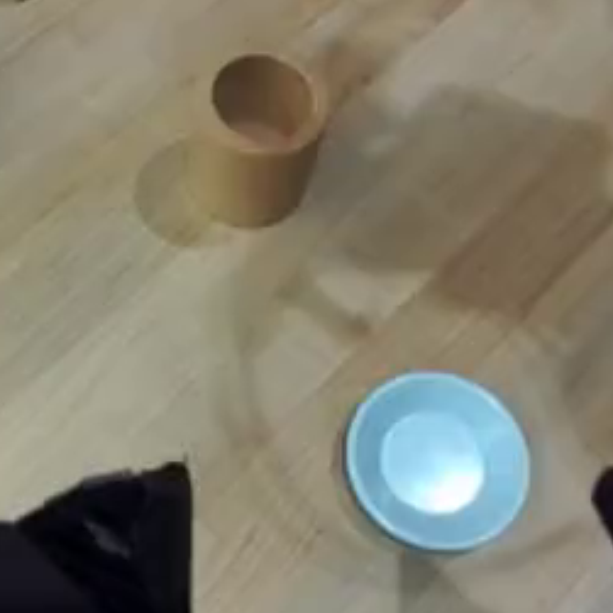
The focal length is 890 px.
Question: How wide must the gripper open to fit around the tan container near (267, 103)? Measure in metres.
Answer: About 0.051 m

